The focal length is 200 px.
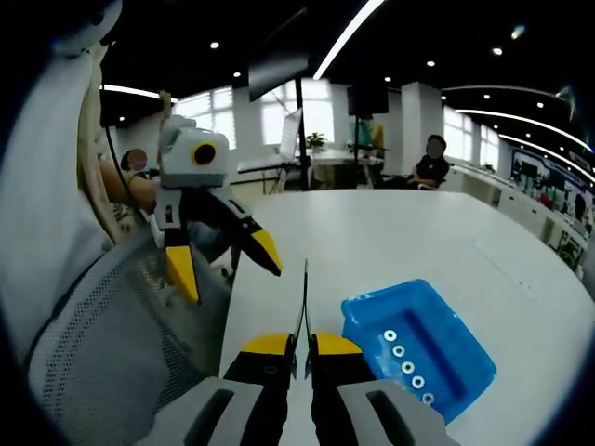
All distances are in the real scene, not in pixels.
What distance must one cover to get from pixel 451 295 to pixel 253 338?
12.25 inches

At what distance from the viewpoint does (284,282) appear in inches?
12.06

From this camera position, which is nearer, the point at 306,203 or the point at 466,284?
the point at 466,284

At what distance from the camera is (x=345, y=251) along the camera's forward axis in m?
0.38

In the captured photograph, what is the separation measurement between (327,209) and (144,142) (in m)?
4.78

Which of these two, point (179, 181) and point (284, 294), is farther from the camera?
point (284, 294)

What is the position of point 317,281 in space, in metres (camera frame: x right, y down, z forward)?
(0.028, 0.069, 0.307)

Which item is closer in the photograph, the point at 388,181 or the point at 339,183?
the point at 388,181

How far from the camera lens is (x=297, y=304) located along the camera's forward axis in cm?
26.5

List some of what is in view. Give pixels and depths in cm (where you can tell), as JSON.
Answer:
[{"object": "tweezers", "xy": [306, 302]}, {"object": "blue container", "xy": [447, 343], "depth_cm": 15.3}]

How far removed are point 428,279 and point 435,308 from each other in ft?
0.40

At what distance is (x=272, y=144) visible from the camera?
12.158 ft

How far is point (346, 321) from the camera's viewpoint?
19.8cm

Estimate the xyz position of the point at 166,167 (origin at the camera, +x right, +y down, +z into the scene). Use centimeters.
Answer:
(-12.9, -6.8, 15.0)

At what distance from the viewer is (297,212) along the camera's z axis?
571mm

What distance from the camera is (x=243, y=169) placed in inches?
30.37

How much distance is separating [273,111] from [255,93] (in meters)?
3.14

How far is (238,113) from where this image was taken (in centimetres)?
333.0
